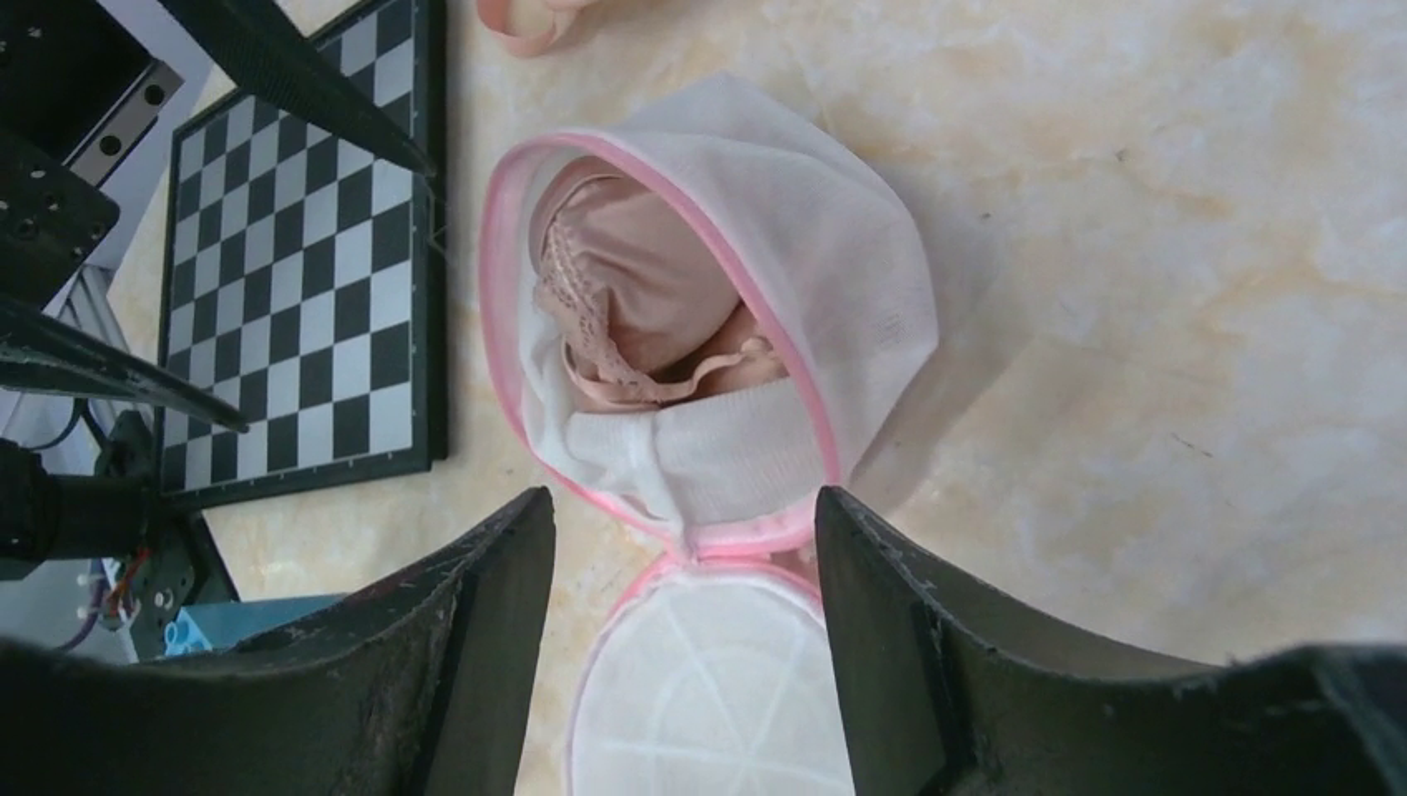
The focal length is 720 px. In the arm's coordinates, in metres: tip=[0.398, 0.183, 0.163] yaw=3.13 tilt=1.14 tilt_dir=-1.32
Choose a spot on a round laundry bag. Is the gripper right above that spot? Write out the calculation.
Round laundry bag: pixel (710, 468)
Going straight down, the gripper lands at: (876, 524)
Gap right in the image ≈ -0.042 m
Gap up in the image ≈ 0.018 m
Image right, in the arm's axes = (cos(yaw), sin(yaw)) = (cos(3.13), sin(3.13)) = (-1.000, 0.012)
Image up, in the arm's axes = (-sin(yaw), cos(yaw)) = (-0.012, -1.000)
Move = gap right × image right + gap up × image up = -0.042 × (-1.000, 0.012) + 0.018 × (-0.012, -1.000) = (0.042, -0.019) m
Goal = tip + move = (0.398, 0.183) + (0.042, -0.019) = (0.440, 0.164) m
Length of the move = √(0.042² + (-0.019)²) = 0.046 m
Lined up (within 0.02 m)? 0.046 ≥ 0.02, so no
